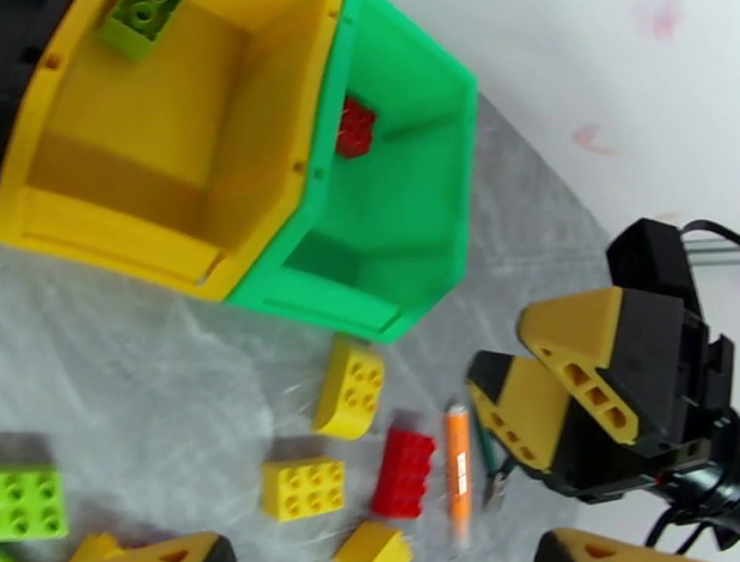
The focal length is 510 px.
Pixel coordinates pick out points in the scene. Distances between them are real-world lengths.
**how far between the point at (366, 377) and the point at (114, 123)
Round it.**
Around 21 centimetres.

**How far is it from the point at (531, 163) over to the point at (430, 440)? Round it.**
Around 34 centimetres.

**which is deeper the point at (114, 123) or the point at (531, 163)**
The point at (531, 163).

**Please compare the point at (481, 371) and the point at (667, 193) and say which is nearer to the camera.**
The point at (481, 371).

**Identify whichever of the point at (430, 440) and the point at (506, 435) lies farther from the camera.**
The point at (430, 440).

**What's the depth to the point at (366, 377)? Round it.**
Around 31 centimetres.

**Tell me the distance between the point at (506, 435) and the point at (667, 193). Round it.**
Around 48 centimetres.

